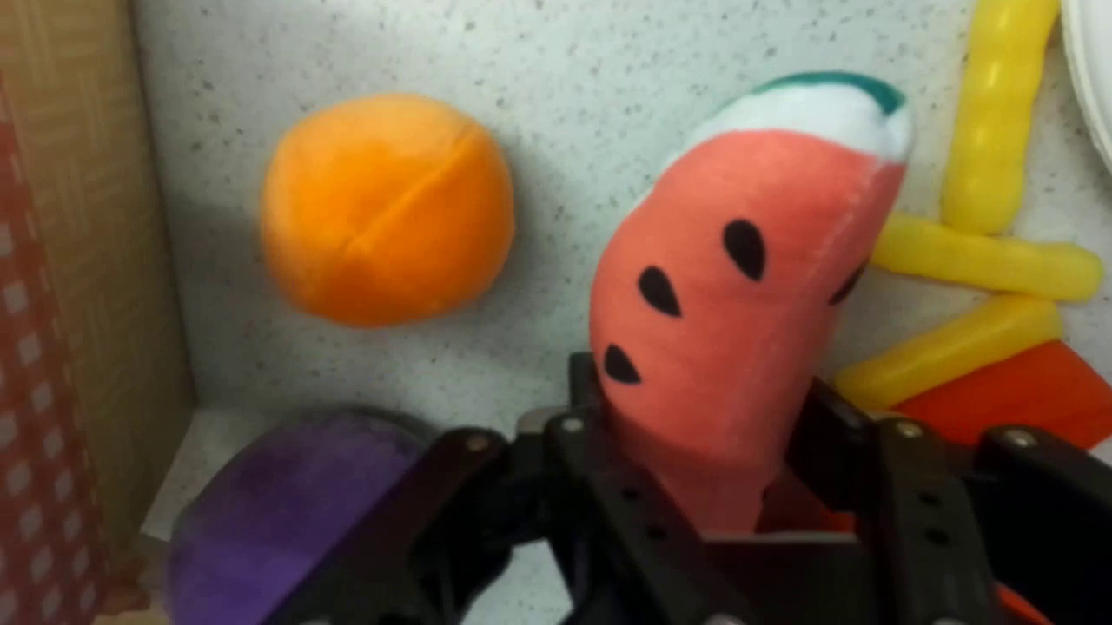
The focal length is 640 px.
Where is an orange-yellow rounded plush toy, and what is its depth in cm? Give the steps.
Location: (387, 192)
Opposite edges: (262, 232), (511, 186)
Apparent size = √((511 - 262)² + (232 - 186)²) = 253 px
Physical size ≈ 5.4 cm
Depth = focal length · physical size / apparent size = 640 · 5.4 / 253 = 13.7 cm
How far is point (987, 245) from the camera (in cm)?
14.8
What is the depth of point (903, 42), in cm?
14.3
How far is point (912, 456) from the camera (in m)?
0.11
